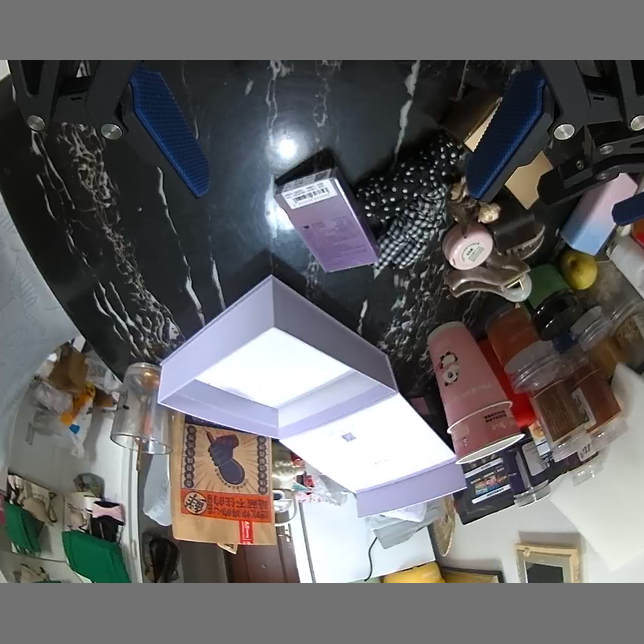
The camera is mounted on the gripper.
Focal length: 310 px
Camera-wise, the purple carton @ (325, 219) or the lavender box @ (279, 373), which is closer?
purple carton
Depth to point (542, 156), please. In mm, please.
172
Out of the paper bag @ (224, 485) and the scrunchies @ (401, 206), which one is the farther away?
paper bag
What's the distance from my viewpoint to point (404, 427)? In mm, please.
437
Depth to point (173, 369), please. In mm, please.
350
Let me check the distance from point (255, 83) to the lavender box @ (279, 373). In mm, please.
355
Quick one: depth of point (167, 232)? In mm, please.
234
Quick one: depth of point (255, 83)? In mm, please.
154
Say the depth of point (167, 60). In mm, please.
128
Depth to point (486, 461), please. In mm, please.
455
